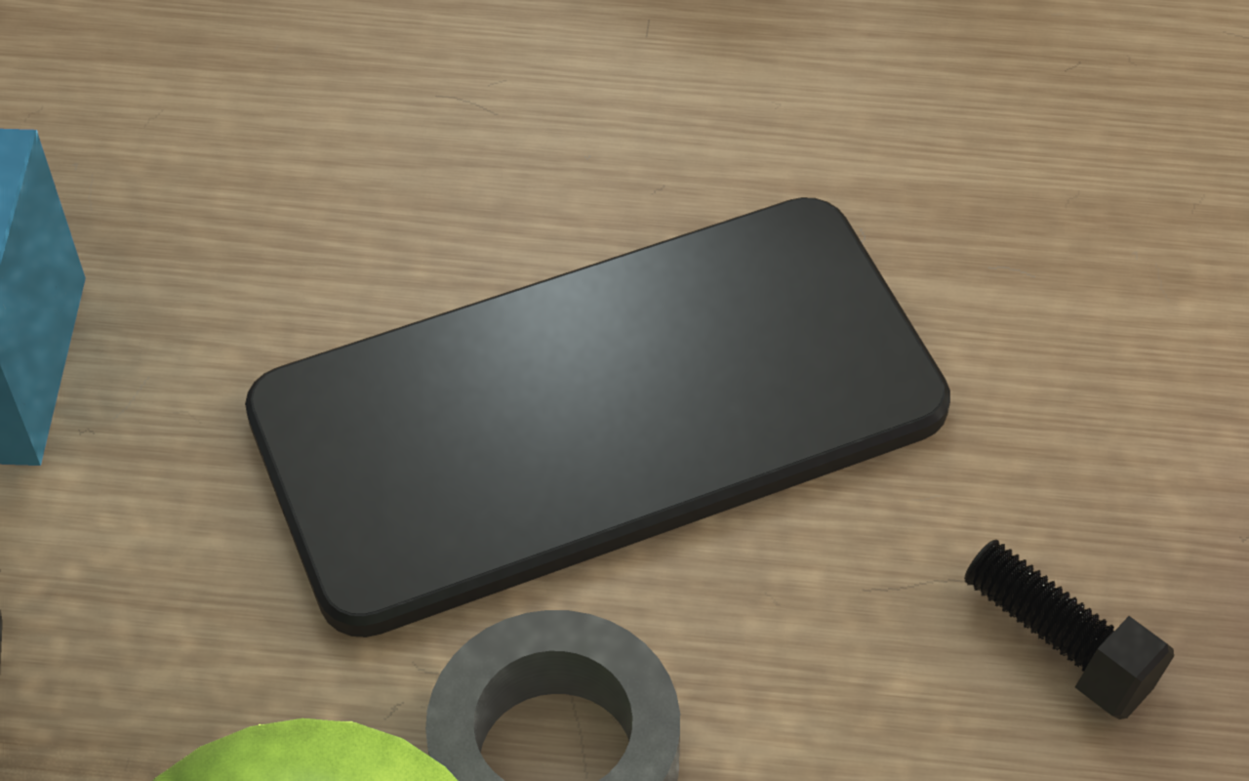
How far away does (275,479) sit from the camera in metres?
0.490

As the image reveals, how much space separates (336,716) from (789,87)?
20.7cm

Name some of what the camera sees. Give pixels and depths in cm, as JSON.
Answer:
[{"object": "bolt", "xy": [1074, 631], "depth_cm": 46.1}]

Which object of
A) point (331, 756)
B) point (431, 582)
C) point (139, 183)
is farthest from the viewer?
point (139, 183)

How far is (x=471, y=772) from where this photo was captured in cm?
43.6

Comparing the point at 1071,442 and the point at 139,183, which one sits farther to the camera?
the point at 139,183

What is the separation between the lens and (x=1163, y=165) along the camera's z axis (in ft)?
1.811

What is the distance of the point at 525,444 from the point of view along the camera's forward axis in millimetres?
494

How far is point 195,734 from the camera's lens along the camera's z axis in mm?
462

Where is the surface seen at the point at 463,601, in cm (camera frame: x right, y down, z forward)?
(-3.5, 4.6, 47.7)

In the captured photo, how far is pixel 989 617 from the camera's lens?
0.477m

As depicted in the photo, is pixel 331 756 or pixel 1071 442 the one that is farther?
pixel 1071 442

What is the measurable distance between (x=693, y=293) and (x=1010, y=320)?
0.250 ft

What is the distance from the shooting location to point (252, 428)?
49.9cm

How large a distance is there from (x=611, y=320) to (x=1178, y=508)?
0.445 ft

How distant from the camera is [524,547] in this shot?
1.571ft

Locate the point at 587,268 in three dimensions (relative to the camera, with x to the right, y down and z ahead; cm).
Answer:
(-0.9, -2.9, 52.3)

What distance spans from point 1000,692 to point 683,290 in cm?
12.2
